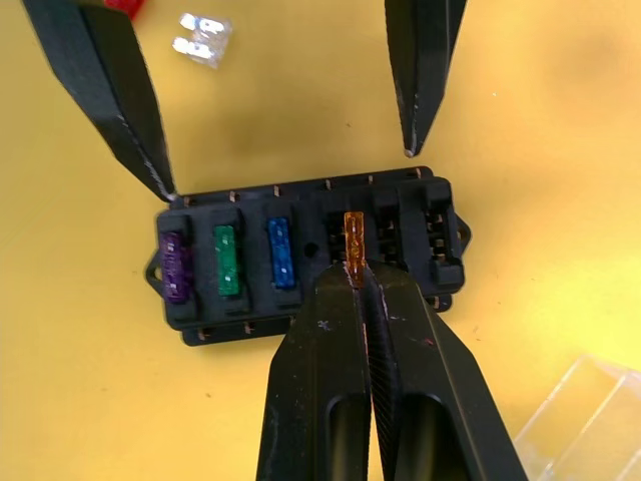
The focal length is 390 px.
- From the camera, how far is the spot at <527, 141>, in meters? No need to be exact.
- 0.14 meters
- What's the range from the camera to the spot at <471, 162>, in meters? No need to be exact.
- 0.14 meters
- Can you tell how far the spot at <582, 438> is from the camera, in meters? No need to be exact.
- 0.13 meters
